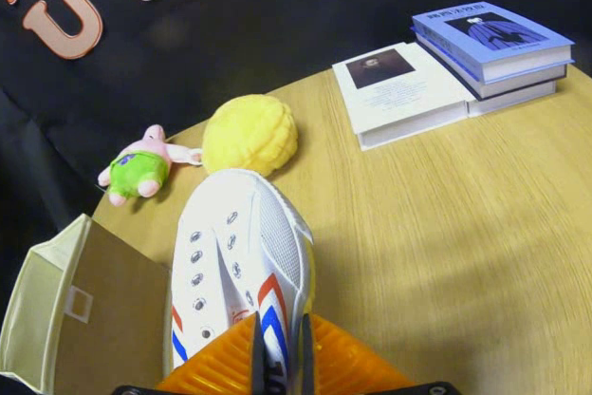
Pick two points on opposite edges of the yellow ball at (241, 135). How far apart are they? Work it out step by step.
True size ≈ 13.9 cm
Endpoints: (203, 135), (297, 135)
Size in pixels = 297 - 203 = 94 px
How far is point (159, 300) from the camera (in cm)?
37.4
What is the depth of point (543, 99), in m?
0.308
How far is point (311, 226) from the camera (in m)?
0.378
